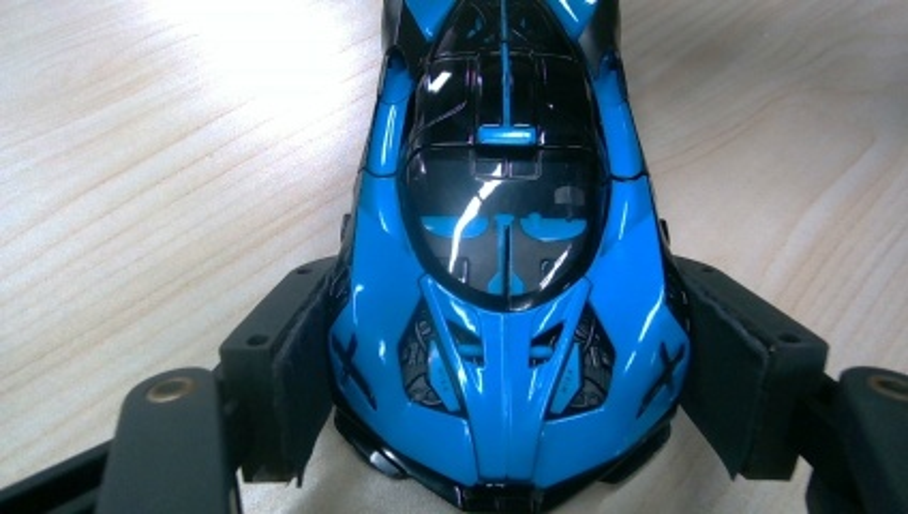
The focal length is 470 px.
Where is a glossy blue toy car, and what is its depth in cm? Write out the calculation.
Pixel: (508, 350)
Edge pixels: (341, 255), (669, 255)
Span in the image = 669 - 341 = 328 px
Real span ≈ 5.7 cm
Depth = focal length · real span / span in the image = 470 · 5.7 / 328 = 8.2 cm
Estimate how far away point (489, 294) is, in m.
0.078
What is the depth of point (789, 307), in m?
0.111
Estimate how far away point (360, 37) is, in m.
0.164
